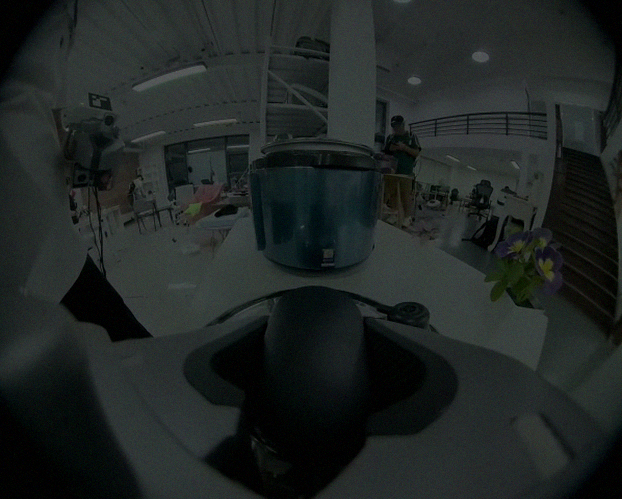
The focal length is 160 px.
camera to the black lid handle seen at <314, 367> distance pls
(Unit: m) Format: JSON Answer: {"result_m": 0.07}
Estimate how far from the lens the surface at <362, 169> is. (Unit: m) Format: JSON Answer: {"result_m": 0.20}
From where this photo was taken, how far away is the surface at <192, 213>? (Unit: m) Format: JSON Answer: {"result_m": 2.37}
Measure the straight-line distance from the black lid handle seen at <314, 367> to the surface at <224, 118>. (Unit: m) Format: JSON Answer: {"result_m": 5.89}
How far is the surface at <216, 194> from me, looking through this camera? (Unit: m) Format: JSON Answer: {"result_m": 2.70}
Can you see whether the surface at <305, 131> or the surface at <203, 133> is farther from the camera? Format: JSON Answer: {"result": "surface at <203, 133>"}
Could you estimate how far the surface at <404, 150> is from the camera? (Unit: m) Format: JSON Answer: {"result_m": 1.62}
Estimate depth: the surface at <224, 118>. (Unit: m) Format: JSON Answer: {"result_m": 3.53}
